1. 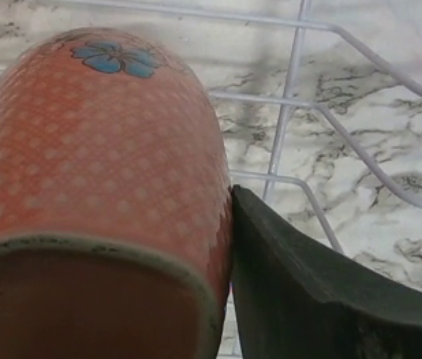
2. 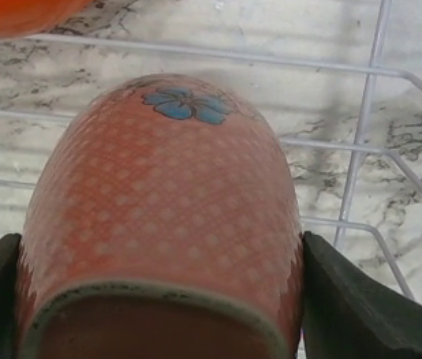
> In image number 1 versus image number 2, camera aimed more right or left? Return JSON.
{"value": "right"}
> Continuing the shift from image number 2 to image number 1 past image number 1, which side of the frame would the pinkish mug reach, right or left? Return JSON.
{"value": "left"}
